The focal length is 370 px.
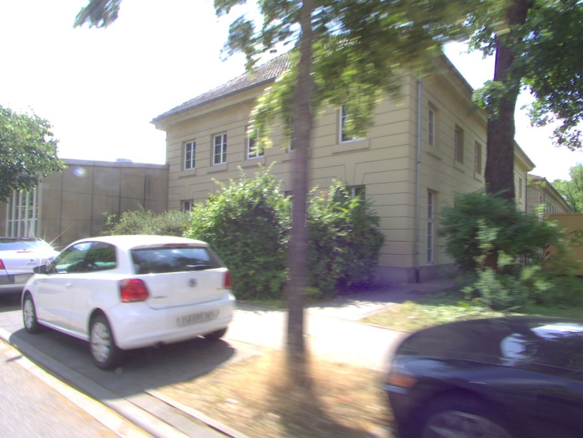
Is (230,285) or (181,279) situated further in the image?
(230,285)

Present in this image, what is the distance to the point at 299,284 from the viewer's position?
8581 millimetres

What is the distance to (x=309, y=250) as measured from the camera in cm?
359

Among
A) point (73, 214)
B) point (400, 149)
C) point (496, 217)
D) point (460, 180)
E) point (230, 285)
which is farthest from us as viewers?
point (73, 214)

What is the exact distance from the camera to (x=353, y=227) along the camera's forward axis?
386 inches

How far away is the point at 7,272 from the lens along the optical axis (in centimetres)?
788

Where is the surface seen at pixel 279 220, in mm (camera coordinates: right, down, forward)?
(-299, 31, 9862)

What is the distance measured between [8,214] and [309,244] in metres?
25.2

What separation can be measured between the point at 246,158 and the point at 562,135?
1435cm

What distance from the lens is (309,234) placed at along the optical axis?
11.8ft

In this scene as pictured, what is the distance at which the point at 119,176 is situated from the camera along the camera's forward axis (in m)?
19.6

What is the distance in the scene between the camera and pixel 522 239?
807cm

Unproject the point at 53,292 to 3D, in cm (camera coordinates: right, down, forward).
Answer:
(-318, 95, 513)

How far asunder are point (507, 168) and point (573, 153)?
6.23 metres

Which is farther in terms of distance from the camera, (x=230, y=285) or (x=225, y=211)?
(x=225, y=211)

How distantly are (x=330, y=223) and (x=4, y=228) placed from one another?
21.7 m

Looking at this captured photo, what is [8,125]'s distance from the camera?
39.9 feet

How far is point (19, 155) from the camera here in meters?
12.2

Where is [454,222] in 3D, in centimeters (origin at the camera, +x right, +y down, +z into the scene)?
(400, 7, 893)

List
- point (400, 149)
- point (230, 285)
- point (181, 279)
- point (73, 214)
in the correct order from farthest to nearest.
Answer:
point (73, 214) → point (400, 149) → point (230, 285) → point (181, 279)

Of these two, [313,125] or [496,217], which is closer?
[313,125]

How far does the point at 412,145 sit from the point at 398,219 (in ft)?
8.09

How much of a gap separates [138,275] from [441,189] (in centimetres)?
1308
